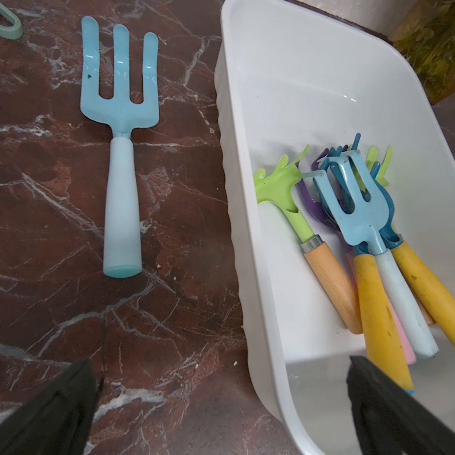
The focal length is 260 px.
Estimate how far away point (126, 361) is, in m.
0.172
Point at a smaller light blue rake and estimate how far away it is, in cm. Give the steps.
Pixel: (116, 111)
Endpoints: (119, 24), (119, 277)
Size in the image = 277 - 24 = 253 px
Actual size ~ 20.6 cm
Distance = focal length * actual size / size in the image = 260 * 20.6 / 253 = 21.2 cm
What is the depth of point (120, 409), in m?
0.163
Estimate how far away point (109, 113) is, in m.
0.216
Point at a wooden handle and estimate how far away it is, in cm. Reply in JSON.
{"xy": [329, 272], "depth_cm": 22.8}
